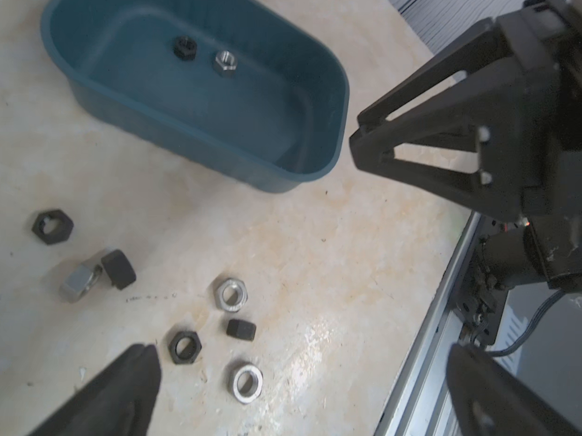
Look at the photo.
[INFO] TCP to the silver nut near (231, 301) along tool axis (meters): 0.124
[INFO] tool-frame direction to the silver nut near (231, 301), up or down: down
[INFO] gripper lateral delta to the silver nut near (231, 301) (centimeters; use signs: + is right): -5.0
